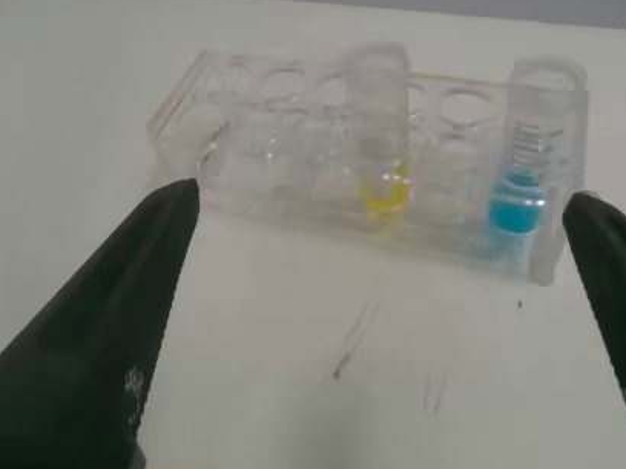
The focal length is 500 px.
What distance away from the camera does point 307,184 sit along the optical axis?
1.081ft

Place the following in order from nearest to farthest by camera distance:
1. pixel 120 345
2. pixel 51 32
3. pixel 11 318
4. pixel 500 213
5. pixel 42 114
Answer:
pixel 120 345 < pixel 500 213 < pixel 11 318 < pixel 42 114 < pixel 51 32

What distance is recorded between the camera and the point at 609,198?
0.310 meters

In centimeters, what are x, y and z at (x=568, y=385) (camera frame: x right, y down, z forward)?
(13.1, 7.7, 24.9)

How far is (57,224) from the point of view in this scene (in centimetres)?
35.5

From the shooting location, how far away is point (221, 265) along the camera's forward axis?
0.318m

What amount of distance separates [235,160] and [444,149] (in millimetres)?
148

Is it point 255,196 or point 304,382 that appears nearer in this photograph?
point 304,382

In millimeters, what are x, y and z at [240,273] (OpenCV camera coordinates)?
(-45, 24, 313)

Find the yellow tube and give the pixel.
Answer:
[379, 143]

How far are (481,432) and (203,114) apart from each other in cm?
30.6

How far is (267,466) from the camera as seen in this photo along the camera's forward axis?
247mm

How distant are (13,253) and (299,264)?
19.6cm

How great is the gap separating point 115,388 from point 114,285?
0.059ft

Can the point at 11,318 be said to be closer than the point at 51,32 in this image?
Yes

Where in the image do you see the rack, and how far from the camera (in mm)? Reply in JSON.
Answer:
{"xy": [296, 150], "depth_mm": 337}

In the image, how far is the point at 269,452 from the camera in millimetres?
251

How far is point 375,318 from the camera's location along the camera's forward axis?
0.284m

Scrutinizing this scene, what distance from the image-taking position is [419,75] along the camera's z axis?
1.297 ft
